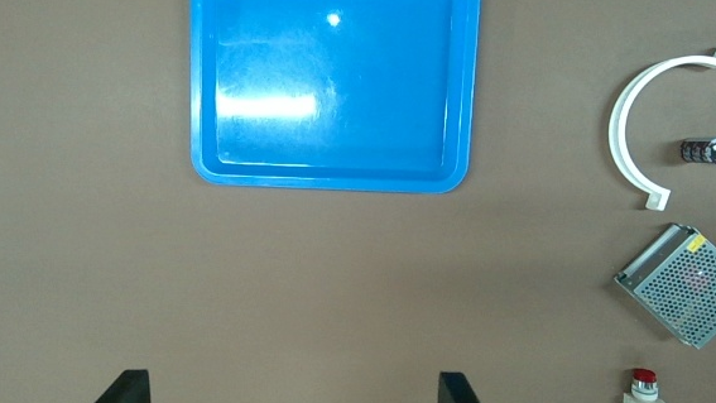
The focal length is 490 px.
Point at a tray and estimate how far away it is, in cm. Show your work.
Position in the image: (334, 63)
Edges: (192, 68), (474, 76)
Apparent span = √((474 - 192)² + (76 - 68)²) = 282 px
Actual span ≈ 33.2 cm
Depth = focal length · actual span / apparent span = 490 · 33.2 / 282 = 57.7 cm
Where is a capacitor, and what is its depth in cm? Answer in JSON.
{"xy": [706, 150], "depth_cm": 54.1}
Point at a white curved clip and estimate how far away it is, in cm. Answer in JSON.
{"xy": [658, 195], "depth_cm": 57.3}
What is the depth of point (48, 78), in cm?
62.3
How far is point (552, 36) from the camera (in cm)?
57.5
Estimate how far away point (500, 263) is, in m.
0.62
